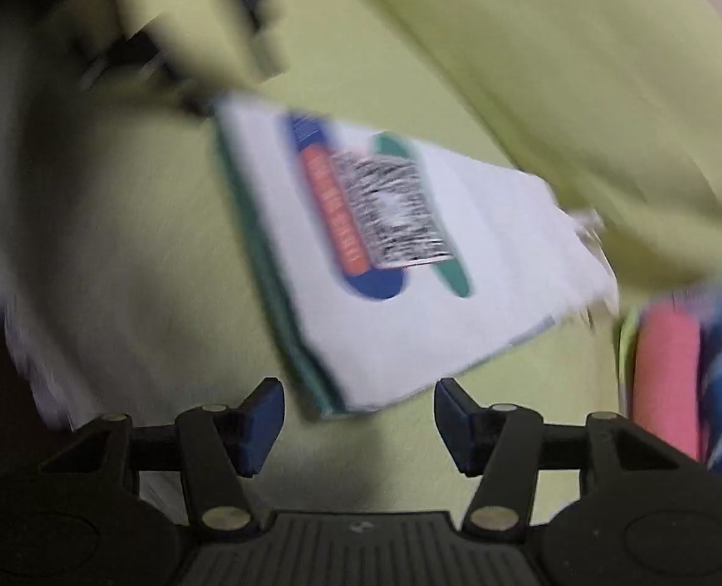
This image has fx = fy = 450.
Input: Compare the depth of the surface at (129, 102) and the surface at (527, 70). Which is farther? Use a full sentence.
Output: Between the surface at (129, 102) and the surface at (527, 70), the greater distance from the camera belongs to the surface at (527, 70).
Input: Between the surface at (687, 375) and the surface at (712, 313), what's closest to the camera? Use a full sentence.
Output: Between the surface at (687, 375) and the surface at (712, 313), the one that comes first in depth is the surface at (687, 375).
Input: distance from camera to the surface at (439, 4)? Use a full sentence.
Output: The z-distance from the camera to the surface at (439, 4) is 52.8 centimeters.
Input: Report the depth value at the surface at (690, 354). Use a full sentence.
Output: The estimated depth of the surface at (690, 354) from the camera is 49.4 centimeters.
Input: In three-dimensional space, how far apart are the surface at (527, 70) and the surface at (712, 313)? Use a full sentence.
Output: The distance of the surface at (527, 70) from the surface at (712, 313) is about 45.6 centimeters.
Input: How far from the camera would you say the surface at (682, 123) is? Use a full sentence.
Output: Relative to the camera, the surface at (682, 123) sits at a depth of 48.5 centimeters.
